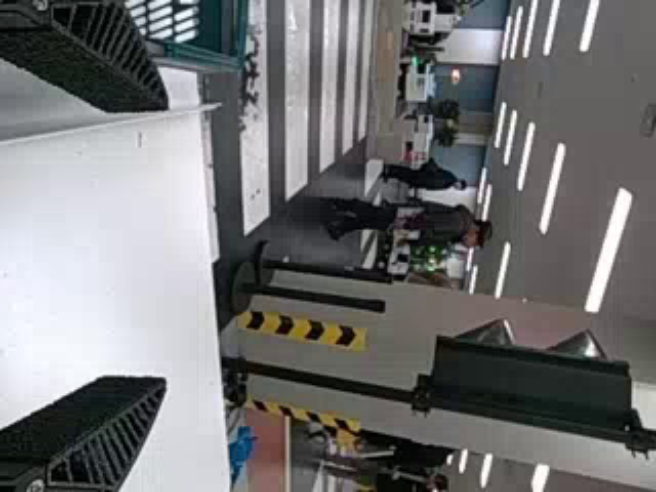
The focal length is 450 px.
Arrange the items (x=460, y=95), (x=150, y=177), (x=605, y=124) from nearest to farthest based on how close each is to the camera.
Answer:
(x=150, y=177), (x=605, y=124), (x=460, y=95)

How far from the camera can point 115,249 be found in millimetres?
508

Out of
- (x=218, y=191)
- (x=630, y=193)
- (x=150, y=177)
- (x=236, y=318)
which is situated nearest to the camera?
(x=150, y=177)

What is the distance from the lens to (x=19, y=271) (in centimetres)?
39.2

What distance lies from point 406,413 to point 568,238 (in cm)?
354.6

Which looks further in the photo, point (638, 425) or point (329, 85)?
point (329, 85)

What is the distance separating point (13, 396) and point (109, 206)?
0.205 m

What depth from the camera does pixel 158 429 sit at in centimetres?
63.5

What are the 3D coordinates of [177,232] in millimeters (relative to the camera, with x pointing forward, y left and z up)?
(624, 210, 19)

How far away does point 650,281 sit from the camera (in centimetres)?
315.3

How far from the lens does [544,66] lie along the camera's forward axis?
753.1 cm

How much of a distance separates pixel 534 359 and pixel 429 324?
1.092m

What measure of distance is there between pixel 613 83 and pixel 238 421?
4653mm

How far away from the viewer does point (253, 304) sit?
2.861 metres

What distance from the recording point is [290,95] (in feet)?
10.361

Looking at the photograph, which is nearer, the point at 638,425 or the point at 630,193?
the point at 638,425

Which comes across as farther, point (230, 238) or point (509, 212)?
point (509, 212)

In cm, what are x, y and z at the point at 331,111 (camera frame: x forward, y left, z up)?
(430.5, -3.2, 130.4)

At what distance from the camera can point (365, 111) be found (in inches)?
239.94

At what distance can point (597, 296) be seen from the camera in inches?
158.06

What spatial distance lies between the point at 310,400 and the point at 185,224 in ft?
7.953

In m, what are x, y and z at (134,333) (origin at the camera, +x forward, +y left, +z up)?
(0.559, 0.242, -0.109)

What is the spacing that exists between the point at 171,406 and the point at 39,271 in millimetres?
331
